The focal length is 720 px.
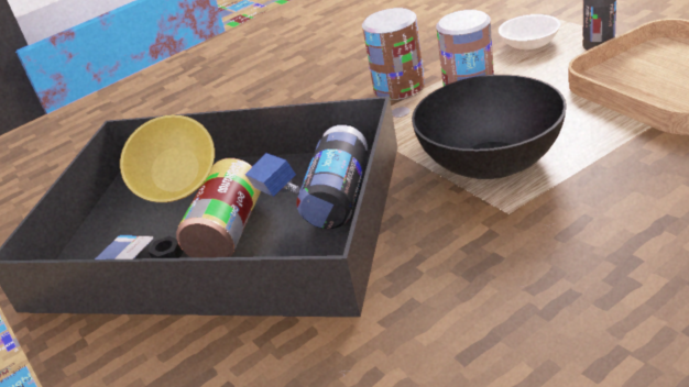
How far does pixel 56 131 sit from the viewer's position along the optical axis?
1168mm

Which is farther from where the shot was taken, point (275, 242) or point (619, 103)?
point (619, 103)

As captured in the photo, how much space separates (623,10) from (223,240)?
2.418 ft

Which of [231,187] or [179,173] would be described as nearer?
[231,187]

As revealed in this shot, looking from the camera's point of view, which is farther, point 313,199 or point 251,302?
point 313,199

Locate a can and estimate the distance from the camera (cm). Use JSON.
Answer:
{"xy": [465, 45], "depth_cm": 90.0}

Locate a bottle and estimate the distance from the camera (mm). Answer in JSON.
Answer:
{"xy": [599, 7], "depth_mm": 1003}

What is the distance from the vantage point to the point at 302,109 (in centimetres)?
91.7

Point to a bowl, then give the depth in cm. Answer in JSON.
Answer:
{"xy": [167, 158], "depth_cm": 87.0}

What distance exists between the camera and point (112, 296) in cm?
74.6

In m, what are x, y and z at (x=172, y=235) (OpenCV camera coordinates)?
(-0.208, 0.051, 0.858)

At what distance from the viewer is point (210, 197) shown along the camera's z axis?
0.789 metres

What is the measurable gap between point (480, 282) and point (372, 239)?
0.121 meters

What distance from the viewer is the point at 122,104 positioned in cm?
120.3

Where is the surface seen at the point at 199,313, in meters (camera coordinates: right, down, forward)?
(-0.150, 0.125, 0.737)

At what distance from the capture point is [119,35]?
214.6cm

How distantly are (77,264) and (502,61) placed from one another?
66.6 cm

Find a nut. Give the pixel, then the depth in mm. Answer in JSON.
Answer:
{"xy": [165, 249], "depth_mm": 830}

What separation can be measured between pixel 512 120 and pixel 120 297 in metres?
0.506

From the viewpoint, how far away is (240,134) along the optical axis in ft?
3.141

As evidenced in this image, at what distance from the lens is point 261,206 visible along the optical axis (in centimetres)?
87.5
